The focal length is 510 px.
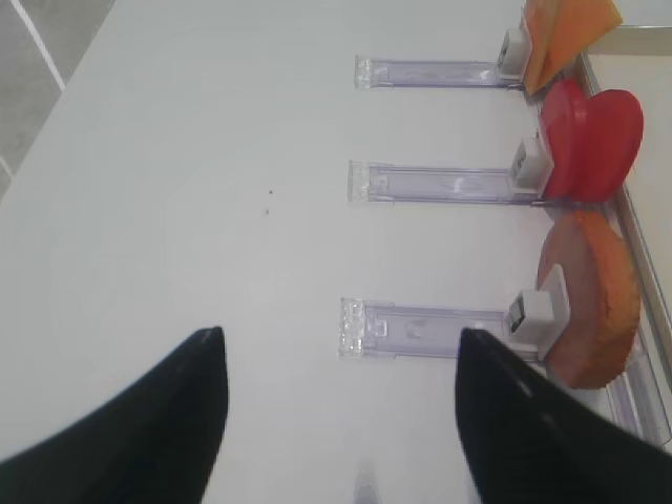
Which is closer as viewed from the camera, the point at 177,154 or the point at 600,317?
the point at 600,317

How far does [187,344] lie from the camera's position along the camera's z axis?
0.348ft

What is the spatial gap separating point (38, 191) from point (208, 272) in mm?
168

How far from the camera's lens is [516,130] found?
1.456 feet

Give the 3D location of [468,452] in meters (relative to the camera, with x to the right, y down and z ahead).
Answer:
(0.028, 0.047, 0.109)

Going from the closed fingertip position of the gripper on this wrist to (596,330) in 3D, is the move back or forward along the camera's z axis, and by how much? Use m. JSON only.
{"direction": "forward", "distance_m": 0.128}

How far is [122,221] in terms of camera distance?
1.306 ft

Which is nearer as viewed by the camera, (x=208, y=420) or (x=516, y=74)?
(x=208, y=420)

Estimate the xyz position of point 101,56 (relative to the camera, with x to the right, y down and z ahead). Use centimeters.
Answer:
(-23.8, -17.4, 52.4)

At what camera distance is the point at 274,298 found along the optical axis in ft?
1.165

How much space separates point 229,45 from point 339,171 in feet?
0.685

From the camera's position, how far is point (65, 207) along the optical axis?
1.336ft

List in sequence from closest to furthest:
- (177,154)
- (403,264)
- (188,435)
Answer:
(188,435)
(403,264)
(177,154)

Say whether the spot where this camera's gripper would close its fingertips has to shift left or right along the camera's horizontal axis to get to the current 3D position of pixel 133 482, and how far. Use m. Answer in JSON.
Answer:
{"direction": "left", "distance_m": 0.029}

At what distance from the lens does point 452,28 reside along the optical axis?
53.3 cm

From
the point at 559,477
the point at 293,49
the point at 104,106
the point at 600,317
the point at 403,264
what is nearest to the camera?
the point at 559,477

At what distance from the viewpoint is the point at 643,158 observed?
1.384 ft

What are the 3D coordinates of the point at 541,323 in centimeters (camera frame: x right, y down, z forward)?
(11.8, 5.5, 29.8)

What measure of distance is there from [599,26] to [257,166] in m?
0.290

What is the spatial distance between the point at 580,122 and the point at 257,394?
27.4 cm

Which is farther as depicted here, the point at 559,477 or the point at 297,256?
the point at 297,256

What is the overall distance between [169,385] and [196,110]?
1.371 ft

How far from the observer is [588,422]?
78mm

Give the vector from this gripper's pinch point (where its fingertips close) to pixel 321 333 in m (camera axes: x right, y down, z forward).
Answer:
(-0.011, 0.041, 0.218)

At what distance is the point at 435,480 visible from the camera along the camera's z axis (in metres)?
0.287

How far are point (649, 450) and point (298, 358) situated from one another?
0.896ft

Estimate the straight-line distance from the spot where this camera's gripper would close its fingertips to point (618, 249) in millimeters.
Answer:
193
